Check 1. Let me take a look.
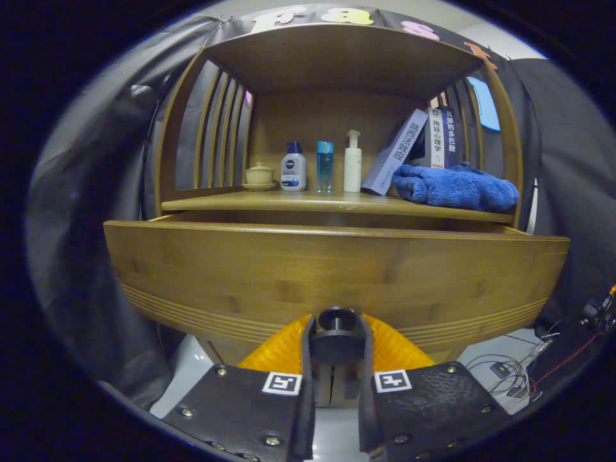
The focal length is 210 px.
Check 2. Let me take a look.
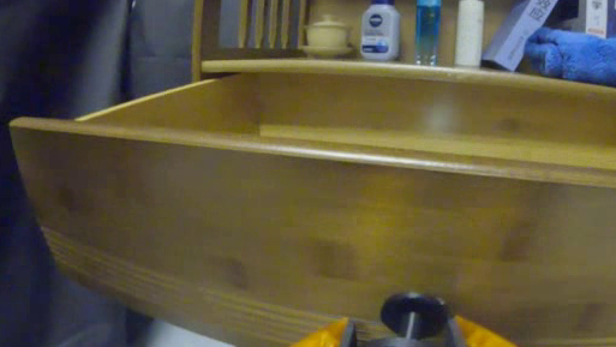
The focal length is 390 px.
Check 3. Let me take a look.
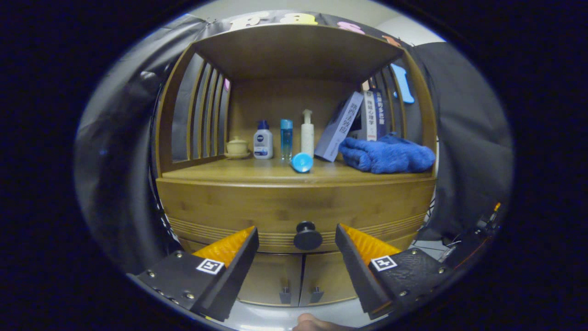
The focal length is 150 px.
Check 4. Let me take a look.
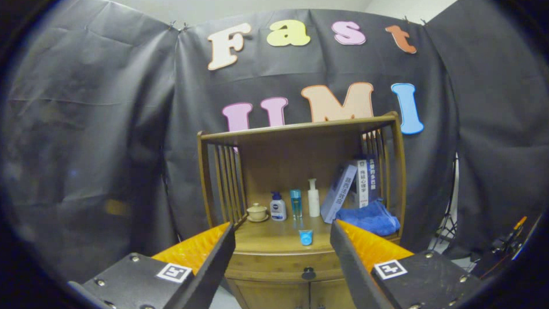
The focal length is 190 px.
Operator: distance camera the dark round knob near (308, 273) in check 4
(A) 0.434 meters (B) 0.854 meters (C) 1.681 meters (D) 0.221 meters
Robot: (A) 0.434 meters
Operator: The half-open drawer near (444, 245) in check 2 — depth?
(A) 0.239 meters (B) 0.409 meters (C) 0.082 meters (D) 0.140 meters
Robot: (D) 0.140 meters
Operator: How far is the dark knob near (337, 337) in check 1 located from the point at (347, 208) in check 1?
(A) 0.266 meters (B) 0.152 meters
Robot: (B) 0.152 meters
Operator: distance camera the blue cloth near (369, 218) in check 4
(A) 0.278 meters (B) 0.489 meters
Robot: (B) 0.489 meters
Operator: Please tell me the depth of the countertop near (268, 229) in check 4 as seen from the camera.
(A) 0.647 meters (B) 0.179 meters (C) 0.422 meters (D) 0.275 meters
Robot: (A) 0.647 meters
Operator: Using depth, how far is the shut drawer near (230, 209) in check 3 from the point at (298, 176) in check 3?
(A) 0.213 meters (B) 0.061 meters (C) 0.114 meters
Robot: (C) 0.114 meters
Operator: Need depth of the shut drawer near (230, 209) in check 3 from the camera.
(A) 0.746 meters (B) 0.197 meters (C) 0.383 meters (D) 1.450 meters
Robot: (B) 0.197 meters
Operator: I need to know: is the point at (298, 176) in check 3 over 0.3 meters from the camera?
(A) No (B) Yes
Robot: (A) No
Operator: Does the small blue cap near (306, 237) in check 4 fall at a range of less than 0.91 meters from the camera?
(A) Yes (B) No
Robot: (A) Yes
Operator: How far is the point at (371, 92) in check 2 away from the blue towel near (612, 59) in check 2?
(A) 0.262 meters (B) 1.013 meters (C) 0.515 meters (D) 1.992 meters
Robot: (A) 0.262 meters
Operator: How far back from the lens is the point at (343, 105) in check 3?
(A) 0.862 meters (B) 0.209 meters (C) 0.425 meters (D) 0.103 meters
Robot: (C) 0.425 meters
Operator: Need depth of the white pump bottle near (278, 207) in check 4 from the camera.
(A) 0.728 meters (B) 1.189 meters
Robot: (A) 0.728 meters
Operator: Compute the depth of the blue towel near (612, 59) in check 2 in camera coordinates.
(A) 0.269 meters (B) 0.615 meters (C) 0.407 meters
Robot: (A) 0.269 meters
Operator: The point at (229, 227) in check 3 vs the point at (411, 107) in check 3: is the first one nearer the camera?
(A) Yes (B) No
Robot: (A) Yes
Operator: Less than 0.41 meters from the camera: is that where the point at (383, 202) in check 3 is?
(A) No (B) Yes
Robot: (B) Yes
